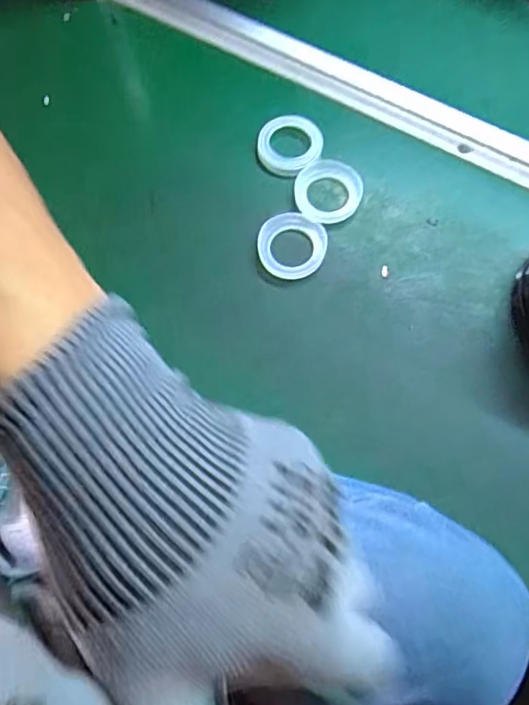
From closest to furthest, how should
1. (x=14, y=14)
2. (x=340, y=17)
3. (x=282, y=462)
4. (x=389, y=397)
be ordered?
1. (x=282, y=462)
2. (x=389, y=397)
3. (x=14, y=14)
4. (x=340, y=17)

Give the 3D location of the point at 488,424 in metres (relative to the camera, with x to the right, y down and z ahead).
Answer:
(0.172, 0.055, 0.442)

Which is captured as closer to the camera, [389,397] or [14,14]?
[389,397]

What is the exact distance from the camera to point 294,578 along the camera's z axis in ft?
0.56

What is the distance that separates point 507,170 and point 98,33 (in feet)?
1.39

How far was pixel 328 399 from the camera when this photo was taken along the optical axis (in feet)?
1.44

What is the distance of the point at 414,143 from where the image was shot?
527mm

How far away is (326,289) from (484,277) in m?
0.13

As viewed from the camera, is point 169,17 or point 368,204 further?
point 169,17

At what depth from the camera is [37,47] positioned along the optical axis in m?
0.57

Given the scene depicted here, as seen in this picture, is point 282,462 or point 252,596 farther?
point 282,462

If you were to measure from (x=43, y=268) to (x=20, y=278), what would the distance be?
0.034ft

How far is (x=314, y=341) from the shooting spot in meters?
0.46

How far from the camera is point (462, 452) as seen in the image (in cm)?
43.5

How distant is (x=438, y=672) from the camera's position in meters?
0.27

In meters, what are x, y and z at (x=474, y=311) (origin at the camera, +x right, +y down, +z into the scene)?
(0.172, -0.033, 0.467)

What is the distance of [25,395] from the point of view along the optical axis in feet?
0.48

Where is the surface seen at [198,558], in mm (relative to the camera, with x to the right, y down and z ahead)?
(-18, 56, 157)

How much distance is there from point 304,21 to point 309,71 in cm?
12.8

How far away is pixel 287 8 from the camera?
61.7cm

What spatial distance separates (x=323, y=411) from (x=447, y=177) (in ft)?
0.80

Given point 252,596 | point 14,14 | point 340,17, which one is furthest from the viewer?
point 340,17

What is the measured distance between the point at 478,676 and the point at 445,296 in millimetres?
283
